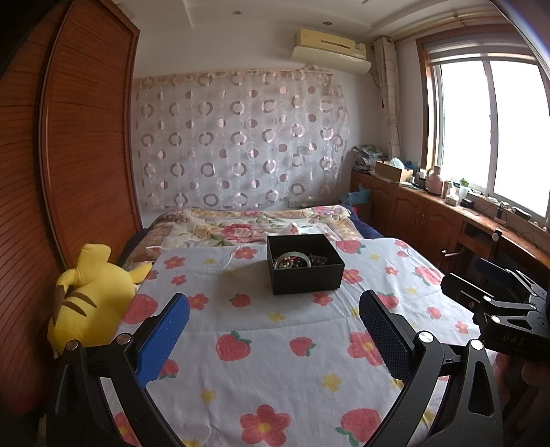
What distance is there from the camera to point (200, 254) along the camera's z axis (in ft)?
1.568

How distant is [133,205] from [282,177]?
1489mm

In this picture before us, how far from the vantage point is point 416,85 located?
1359 millimetres

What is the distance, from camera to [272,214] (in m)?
1.497

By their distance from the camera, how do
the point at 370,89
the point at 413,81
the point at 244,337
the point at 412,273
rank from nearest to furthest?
1. the point at 244,337
2. the point at 412,273
3. the point at 413,81
4. the point at 370,89

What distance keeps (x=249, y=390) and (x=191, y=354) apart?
3.68 inches

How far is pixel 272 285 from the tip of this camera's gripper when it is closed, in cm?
23.9

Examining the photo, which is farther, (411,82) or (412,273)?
(411,82)

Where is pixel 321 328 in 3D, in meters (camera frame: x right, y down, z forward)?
(0.070, 0.140, 0.286)

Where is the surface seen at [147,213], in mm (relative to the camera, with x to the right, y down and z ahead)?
(-1382, -223, 2006)

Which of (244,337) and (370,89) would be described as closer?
(244,337)

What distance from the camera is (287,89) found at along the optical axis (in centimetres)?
176.6

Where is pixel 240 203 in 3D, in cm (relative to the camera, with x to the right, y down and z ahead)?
(-35.4, -32.4, 217.7)

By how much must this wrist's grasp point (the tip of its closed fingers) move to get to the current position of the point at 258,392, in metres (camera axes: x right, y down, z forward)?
(-0.019, 0.148, 0.064)

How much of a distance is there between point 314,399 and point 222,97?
2213mm

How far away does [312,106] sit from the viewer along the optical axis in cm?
187.4

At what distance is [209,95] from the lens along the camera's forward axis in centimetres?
166.3

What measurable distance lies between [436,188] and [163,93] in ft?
8.672

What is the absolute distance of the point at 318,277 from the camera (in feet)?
1.149

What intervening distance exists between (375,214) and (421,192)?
55.7cm

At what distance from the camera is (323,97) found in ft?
6.066

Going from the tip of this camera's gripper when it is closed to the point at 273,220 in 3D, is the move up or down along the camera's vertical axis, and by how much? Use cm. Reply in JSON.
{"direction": "up", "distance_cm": 12.0}

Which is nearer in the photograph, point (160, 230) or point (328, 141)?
point (160, 230)

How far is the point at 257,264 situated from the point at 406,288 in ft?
1.048

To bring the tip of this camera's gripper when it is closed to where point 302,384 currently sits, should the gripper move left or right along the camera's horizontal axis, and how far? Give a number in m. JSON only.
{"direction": "right", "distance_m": 0.033}

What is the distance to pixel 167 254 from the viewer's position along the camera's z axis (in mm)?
469

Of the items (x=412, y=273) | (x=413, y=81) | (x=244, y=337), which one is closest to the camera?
(x=244, y=337)
